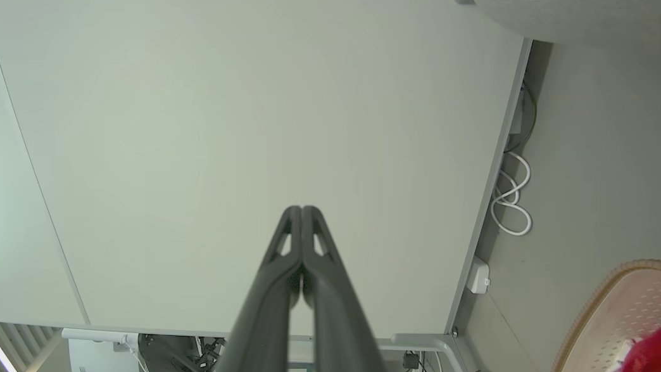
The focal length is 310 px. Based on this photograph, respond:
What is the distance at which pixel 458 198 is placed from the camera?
809 mm

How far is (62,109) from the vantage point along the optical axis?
0.66 meters

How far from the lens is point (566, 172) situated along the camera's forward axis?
2.120 feet

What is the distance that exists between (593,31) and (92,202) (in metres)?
0.98

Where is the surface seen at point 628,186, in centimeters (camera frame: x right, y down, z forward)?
(48.3, 0.1, 51.8)

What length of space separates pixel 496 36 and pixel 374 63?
0.25m

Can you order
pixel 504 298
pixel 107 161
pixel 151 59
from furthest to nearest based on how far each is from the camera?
pixel 504 298, pixel 107 161, pixel 151 59

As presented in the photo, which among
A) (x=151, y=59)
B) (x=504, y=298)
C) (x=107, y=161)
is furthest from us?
(x=504, y=298)

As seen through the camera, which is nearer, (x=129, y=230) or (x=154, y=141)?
(x=154, y=141)

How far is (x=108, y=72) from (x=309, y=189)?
20.47 inches

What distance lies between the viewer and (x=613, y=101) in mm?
549

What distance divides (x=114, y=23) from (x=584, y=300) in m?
1.07

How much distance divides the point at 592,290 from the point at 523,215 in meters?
0.23

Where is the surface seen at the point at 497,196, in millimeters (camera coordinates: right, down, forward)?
(451, 30, 867)

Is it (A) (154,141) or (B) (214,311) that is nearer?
(A) (154,141)

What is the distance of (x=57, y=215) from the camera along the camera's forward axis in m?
0.76

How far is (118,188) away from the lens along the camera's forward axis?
74.2 centimetres

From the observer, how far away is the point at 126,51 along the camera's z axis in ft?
2.04

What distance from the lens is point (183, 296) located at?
0.89 m

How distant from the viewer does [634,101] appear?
0.51m

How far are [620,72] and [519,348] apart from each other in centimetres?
62.8

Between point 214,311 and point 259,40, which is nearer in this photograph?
point 259,40

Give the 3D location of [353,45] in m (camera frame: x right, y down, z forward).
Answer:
(0.046, -0.290, 0.653)
